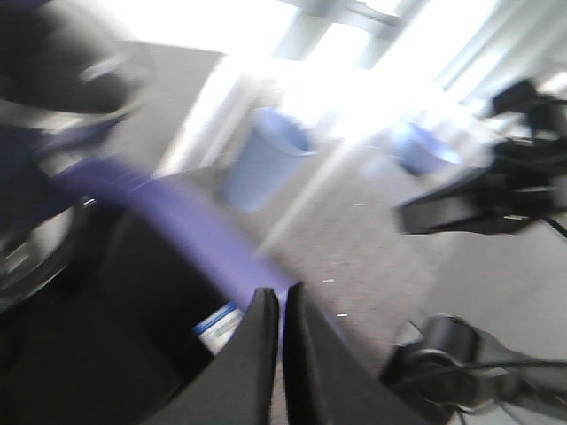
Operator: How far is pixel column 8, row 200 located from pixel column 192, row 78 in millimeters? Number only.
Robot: 507
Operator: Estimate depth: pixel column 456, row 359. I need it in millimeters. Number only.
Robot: 463
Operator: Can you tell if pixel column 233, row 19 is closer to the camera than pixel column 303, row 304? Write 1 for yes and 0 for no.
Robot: 0
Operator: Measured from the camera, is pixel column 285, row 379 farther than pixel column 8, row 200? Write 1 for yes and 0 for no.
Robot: 0
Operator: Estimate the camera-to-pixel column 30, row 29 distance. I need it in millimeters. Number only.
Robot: 245
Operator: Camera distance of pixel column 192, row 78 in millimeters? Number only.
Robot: 707
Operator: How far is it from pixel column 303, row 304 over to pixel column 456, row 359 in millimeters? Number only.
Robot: 435
